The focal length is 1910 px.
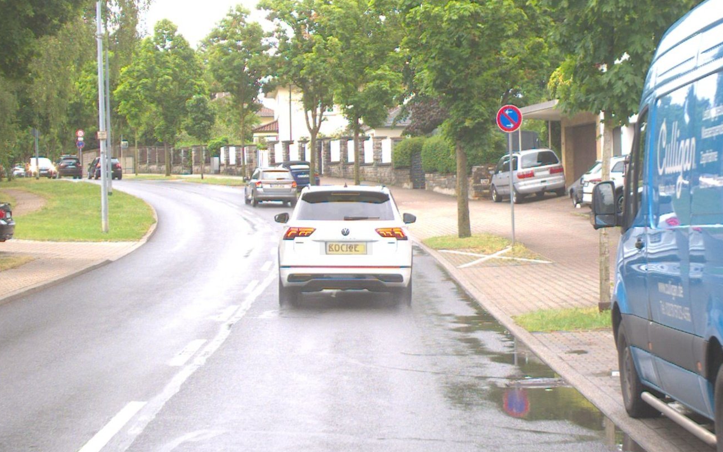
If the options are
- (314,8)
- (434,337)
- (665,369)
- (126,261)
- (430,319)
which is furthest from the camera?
(314,8)

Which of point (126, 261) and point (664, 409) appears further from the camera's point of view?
point (126, 261)

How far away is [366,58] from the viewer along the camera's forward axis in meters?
69.7

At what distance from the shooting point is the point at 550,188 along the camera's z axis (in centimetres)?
6459

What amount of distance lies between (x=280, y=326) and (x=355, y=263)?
2481 millimetres

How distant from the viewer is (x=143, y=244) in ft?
148

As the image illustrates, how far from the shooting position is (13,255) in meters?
37.2

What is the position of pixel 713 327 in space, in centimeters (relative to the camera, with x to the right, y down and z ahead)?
(184, 53, 999)

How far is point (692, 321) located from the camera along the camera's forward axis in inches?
418

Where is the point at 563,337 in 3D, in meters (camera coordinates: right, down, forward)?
(2.14, 1.18, 20.26)

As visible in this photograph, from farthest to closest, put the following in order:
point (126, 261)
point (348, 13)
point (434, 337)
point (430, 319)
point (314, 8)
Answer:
1. point (314, 8)
2. point (348, 13)
3. point (126, 261)
4. point (430, 319)
5. point (434, 337)

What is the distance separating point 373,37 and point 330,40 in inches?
363

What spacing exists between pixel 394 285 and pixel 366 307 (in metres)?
1.27

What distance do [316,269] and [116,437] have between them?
12.2 meters

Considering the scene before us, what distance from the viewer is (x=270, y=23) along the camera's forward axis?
79717 mm

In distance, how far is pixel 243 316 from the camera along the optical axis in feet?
79.9

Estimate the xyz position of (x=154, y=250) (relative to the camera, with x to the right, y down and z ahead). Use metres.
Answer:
(-4.64, 0.55, 42.90)

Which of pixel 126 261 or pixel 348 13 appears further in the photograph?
pixel 348 13

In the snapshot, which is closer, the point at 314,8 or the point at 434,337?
the point at 434,337

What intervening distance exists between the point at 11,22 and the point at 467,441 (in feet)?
76.9

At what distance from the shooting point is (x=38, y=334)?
21512 mm

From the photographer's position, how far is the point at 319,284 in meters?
24.9

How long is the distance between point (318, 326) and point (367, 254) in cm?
235
